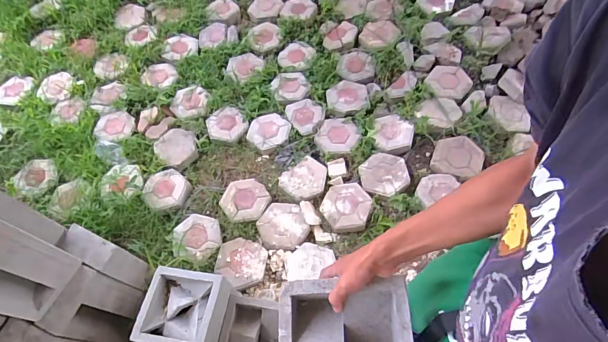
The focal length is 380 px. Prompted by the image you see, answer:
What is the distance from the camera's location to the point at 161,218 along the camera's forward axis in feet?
5.217

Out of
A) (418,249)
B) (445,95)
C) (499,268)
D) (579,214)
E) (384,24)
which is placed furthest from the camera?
(384,24)

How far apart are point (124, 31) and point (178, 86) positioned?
0.567m

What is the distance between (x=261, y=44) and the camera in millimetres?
2041

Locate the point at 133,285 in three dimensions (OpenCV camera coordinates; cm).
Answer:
(-60.7, 40.7, 136.6)

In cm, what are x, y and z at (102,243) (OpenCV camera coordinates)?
(-65.7, 23.6, 124.9)

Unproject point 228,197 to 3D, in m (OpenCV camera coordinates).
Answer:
(-0.318, 0.110, 1.615)

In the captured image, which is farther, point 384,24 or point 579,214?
point 384,24

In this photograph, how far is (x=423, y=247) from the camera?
531mm

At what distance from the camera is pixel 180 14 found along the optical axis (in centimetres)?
215.1

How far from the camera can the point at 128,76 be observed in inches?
76.38

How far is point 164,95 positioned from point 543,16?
1.948m

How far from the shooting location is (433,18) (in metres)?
1.996

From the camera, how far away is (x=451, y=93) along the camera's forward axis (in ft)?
5.841

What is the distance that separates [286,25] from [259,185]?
93.1cm

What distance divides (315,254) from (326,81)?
88.7cm

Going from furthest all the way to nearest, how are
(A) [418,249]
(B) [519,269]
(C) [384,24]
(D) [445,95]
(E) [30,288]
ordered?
(C) [384,24]
(D) [445,95]
(E) [30,288]
(A) [418,249]
(B) [519,269]

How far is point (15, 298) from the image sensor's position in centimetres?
102.2

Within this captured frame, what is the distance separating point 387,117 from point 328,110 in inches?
10.75

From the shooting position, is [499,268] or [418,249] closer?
[499,268]

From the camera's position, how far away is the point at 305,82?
1.909m

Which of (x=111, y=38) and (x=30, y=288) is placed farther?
(x=111, y=38)

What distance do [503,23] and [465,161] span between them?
864 millimetres
